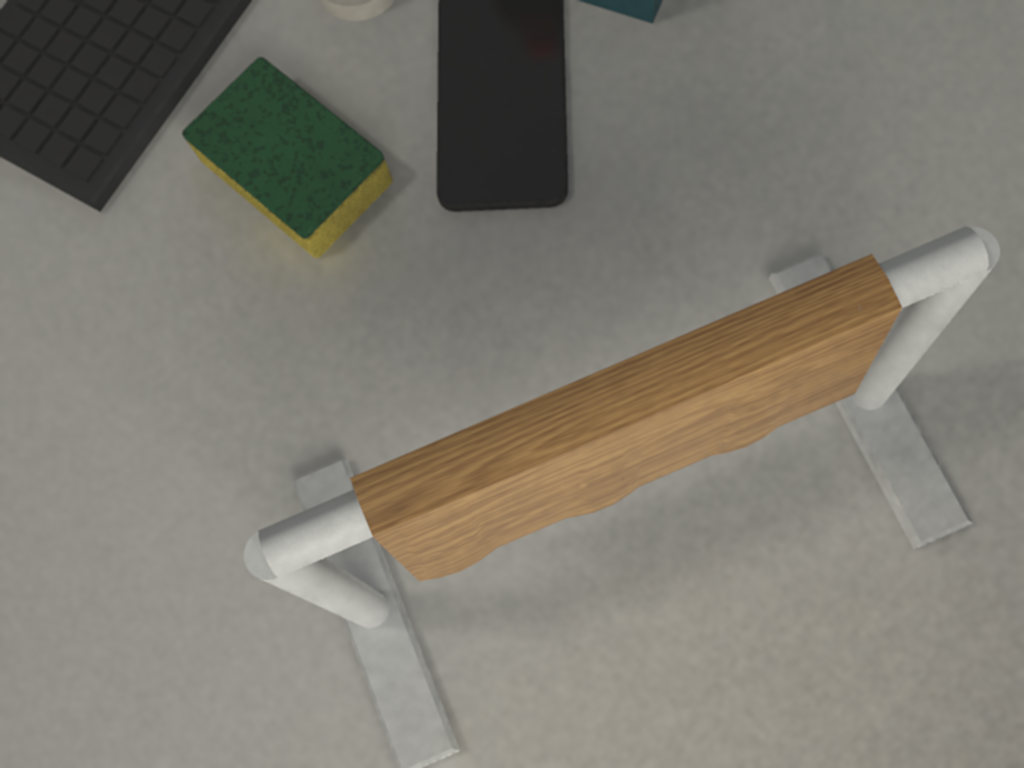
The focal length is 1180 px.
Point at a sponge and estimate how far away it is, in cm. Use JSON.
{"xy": [289, 156], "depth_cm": 64.6}
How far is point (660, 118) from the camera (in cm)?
67.1
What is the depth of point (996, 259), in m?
0.426
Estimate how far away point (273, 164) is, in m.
0.645
